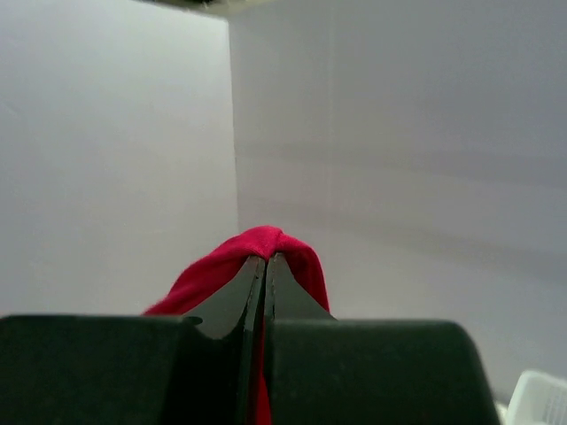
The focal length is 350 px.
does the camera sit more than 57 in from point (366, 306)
no
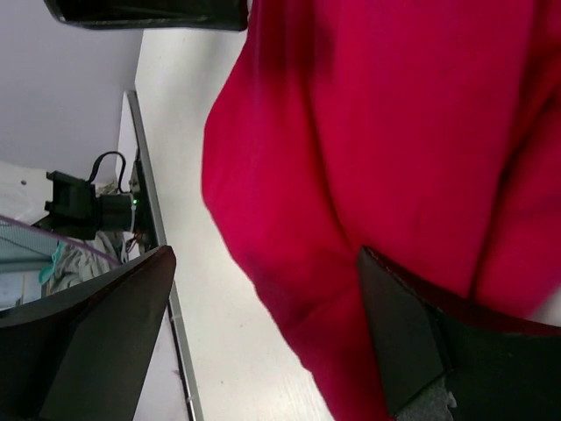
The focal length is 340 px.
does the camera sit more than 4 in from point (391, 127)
yes
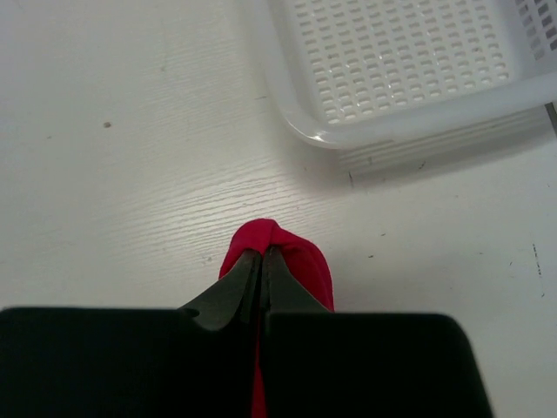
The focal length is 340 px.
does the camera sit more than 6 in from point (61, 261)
yes
